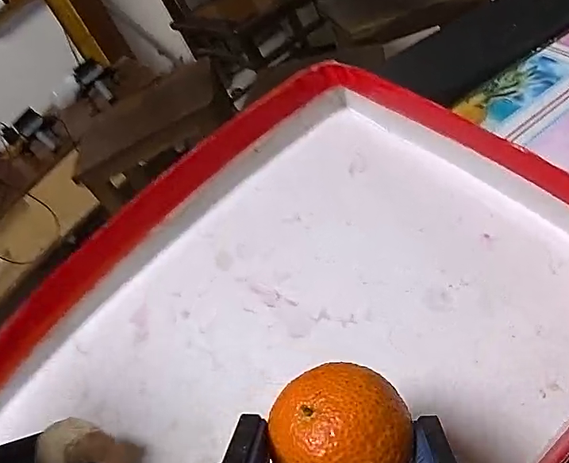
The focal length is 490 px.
[request] depth from camera for point (183, 210)
[inches] Tell me briefly.
[reply] About 9.9 in from the camera.
[request] If you measured straight from point (452, 222) to point (339, 16) with a ruler, what would you get? [inches] Tell me briefly.
[reply] Approximately 39.4 in.
[request] What's the distance between point (321, 165) and point (305, 313)? [inches] Tell me briefly.
[reply] Best guess: 3.4 in.
